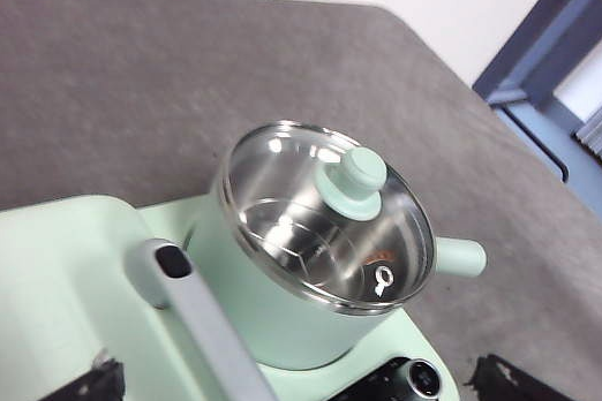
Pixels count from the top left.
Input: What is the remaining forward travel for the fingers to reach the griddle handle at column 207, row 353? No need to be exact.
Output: The griddle handle at column 207, row 353: 13 cm.
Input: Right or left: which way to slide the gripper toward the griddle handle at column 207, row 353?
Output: Should be left.
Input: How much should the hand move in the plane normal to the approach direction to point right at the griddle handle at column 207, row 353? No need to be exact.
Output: Go 5 cm to the left and 7 cm down.
